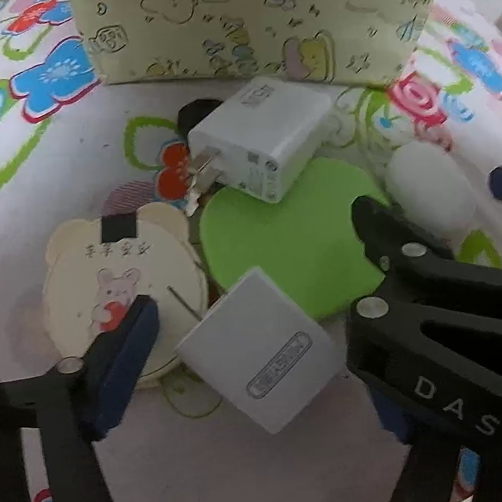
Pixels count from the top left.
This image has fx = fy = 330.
The width across the small white charger works out to 0.05 meters.
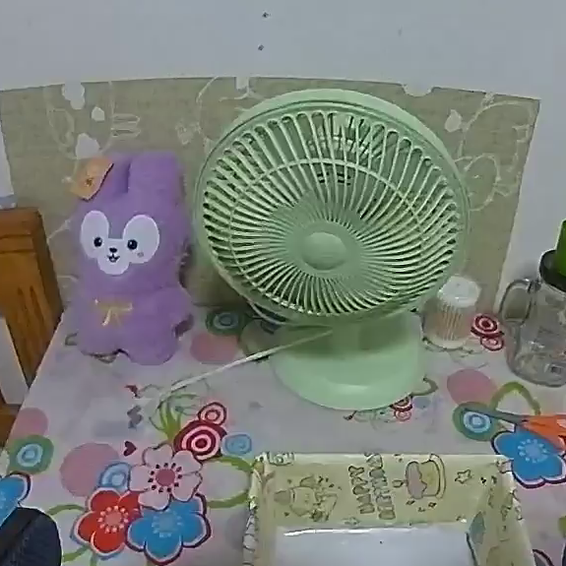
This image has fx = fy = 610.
The width across the green desk fan works out to 0.21 meters.
